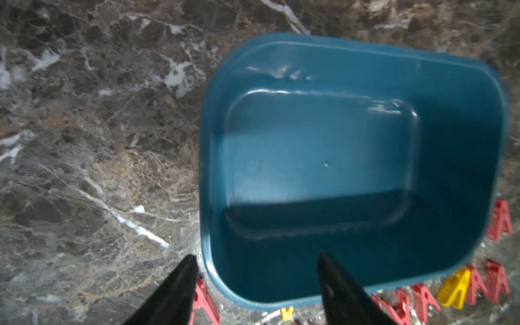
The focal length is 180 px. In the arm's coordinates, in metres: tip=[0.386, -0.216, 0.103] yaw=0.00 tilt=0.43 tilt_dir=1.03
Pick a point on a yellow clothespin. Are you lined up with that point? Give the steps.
Yellow clothespin: pixel (452, 295)
Going straight down, the gripper lands at: (236, 205)
Error right in the image: about 0.291 m
Error up in the image: about -0.141 m
Image right, in the arm's axes = (cos(yaw), sin(yaw)) = (cos(0.00), sin(0.00)) = (1.000, 0.000)
Image up, in the arm's axes = (-sin(yaw), cos(yaw)) = (0.000, 1.000)
Move = error right * image right + error up * image up = 0.291 * (1.000, 0.000) + (-0.141) * (0.000, 1.000) = (0.291, -0.141) m
New position = tip + move = (0.386, -0.216) + (0.291, -0.141) = (0.677, -0.357) m
Length of the move = sqrt(0.291^2 + (-0.141)^2) = 0.323 m
Lined up (within 0.02 m)? 0.323 >= 0.02, so no
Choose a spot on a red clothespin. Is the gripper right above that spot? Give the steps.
Red clothespin: pixel (423, 297)
Going straight down, the gripper lands at: (236, 205)
Error right in the image: about 0.241 m
Error up in the image: about -0.135 m
Image right, in the arm's axes = (cos(yaw), sin(yaw)) = (cos(0.00), sin(0.00)) = (1.000, 0.000)
Image up, in the arm's axes = (-sin(yaw), cos(yaw)) = (0.000, 1.000)
Move = error right * image right + error up * image up = 0.241 * (1.000, 0.000) + (-0.135) * (0.000, 1.000) = (0.241, -0.135) m
New position = tip + move = (0.386, -0.216) + (0.241, -0.135) = (0.627, -0.351) m
Length of the move = sqrt(0.241^2 + (-0.135)^2) = 0.276 m
Lined up (within 0.02 m)? 0.276 >= 0.02, so no
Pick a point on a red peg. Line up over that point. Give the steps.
Red peg: pixel (472, 290)
Going straight down, the gripper lands at: (236, 205)
Error right in the image: about 0.332 m
Error up in the image: about -0.144 m
Image right, in the arm's axes = (cos(yaw), sin(yaw)) = (cos(0.00), sin(0.00)) = (1.000, 0.000)
Image up, in the arm's axes = (-sin(yaw), cos(yaw)) = (0.000, 1.000)
Move = error right * image right + error up * image up = 0.332 * (1.000, 0.000) + (-0.144) * (0.000, 1.000) = (0.332, -0.144) m
New position = tip + move = (0.386, -0.216) + (0.332, -0.144) = (0.718, -0.360) m
Length of the move = sqrt(0.332^2 + (-0.144)^2) = 0.362 m
Lined up before moving (within 0.02 m)? 0.362 >= 0.02, so no
